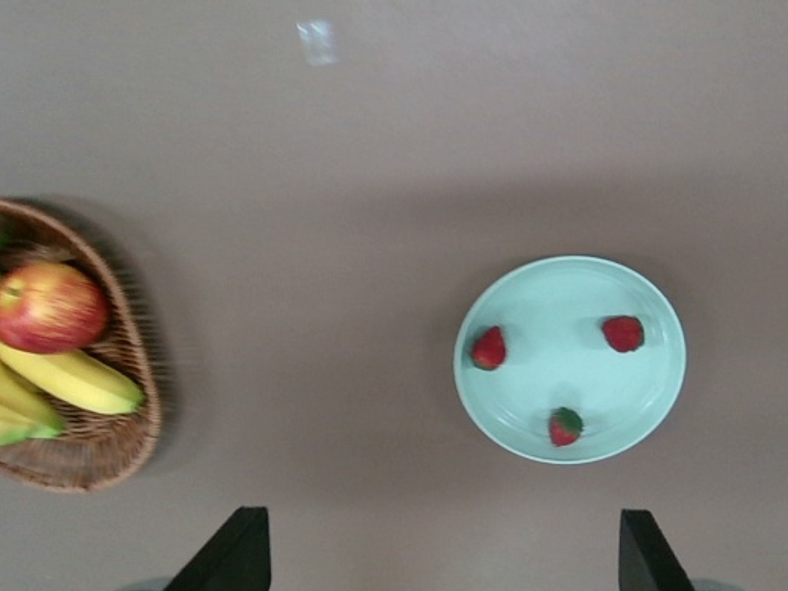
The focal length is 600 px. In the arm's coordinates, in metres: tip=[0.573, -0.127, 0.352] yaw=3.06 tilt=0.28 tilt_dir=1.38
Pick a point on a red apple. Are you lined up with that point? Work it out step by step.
Red apple: pixel (46, 305)
Spot straight below the gripper: (482, 222)
Error right in the image: about -0.334 m
Error up in the image: about -0.041 m
Image right, in the arm's axes = (cos(yaw), sin(yaw)) = (cos(3.06), sin(3.06)) = (-0.997, 0.082)
Image up, in the arm's axes = (-sin(yaw), cos(yaw)) = (-0.082, -0.997)
Move = error right * image right + error up * image up = -0.334 * (-0.997, 0.082) + (-0.041) * (-0.082, -0.997) = (0.336, 0.013) m
Target = tip + move = (0.573, -0.127) + (0.336, 0.013) = (0.909, -0.114) m
Distance to move = sqrt(0.336^2 + 0.013^2) = 0.336 m
Lined up (within 0.02 m)? 0.336 >= 0.02, so no
